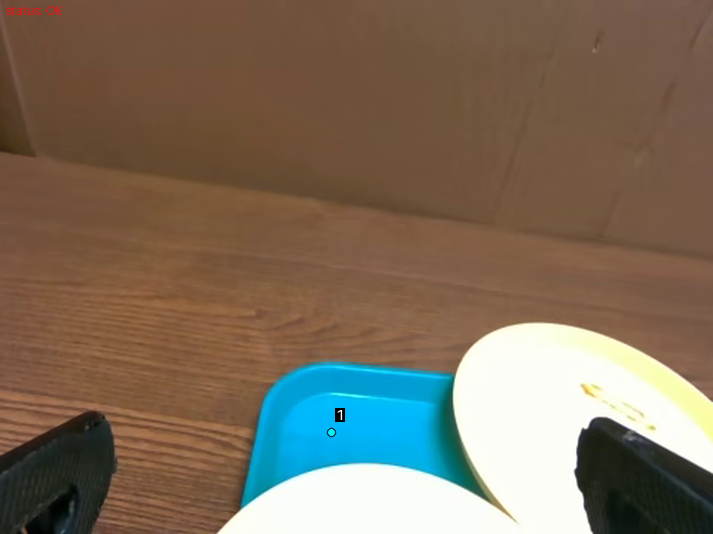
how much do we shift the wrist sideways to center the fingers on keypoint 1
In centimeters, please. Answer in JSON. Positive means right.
{"right_cm": -0.9}

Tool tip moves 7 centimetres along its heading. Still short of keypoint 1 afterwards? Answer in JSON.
{"estimate": true}

